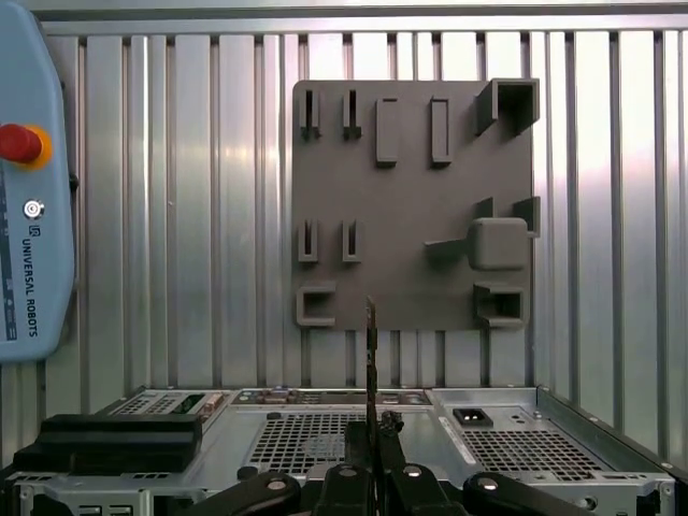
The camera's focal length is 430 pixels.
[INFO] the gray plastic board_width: 19.9 cm.
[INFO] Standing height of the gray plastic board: 14.3 cm.
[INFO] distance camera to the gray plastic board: 36.7 cm.
